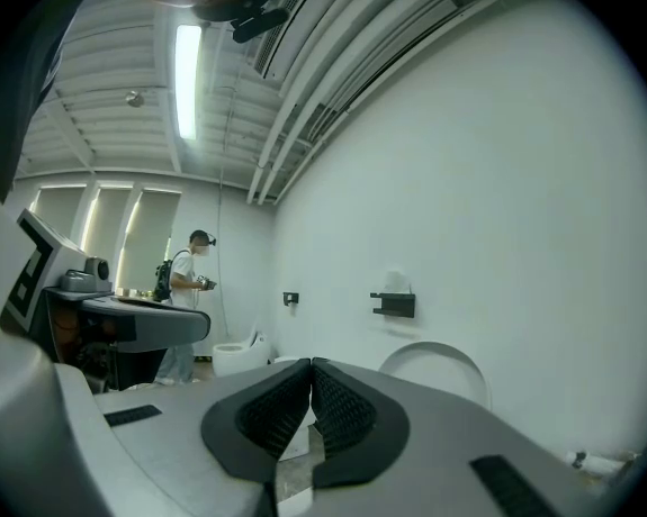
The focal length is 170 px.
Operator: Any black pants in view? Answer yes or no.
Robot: No.
Operator: Is the raised lid @ (439,371) farther from the camera than the surface at (338,323), or is it the other way around?
Robot: surface at (338,323)
Operator: What depth does the camera see the surface at (289,156) at in feet? Leave out the unit.
Robot: 7.3
